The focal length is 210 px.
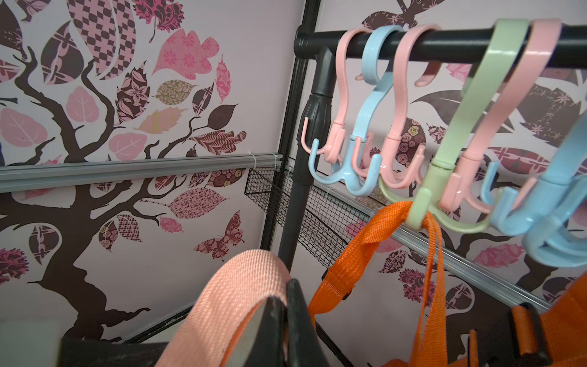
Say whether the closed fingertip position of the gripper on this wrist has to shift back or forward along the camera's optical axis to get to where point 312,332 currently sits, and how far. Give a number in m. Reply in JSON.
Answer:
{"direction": "back", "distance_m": 0.027}

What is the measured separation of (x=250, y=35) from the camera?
49.8 centimetres

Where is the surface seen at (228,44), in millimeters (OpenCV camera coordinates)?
(-133, -284, 473)

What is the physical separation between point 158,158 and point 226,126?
17.4 cm

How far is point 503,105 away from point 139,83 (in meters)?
0.51

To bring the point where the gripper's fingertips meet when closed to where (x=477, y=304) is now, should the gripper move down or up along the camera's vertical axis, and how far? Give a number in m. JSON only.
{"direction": "down", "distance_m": 0.187}

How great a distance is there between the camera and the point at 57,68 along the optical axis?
1.050 ft

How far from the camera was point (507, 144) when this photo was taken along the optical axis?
13.98 inches

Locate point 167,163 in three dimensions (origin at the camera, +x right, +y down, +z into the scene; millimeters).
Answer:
(-262, -28, 456)

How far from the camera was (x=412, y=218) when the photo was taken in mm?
169

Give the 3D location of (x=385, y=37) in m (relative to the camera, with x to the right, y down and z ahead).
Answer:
(0.079, -0.102, 0.161)

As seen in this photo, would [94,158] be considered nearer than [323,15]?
Yes

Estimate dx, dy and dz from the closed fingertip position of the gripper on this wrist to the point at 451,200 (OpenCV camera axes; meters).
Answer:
(0.124, -0.033, 0.066)

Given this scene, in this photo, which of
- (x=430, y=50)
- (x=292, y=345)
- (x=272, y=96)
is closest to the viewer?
(x=292, y=345)

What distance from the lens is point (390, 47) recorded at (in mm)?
164

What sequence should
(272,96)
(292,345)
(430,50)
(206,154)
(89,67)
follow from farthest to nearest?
(272,96) > (206,154) > (89,67) > (430,50) > (292,345)

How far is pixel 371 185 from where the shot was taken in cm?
19.0

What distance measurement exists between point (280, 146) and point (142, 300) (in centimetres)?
57.4

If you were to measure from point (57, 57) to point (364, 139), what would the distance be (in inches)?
18.37

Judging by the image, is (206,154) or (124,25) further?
(206,154)

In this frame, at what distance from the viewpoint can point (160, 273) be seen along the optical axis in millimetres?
578

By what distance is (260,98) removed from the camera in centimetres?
57.6

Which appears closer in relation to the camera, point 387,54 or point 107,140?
point 387,54

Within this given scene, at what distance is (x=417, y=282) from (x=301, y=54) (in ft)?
1.72

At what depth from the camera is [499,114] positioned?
134 millimetres

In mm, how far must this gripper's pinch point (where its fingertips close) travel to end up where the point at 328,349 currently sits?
722

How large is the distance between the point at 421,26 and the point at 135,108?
0.47m
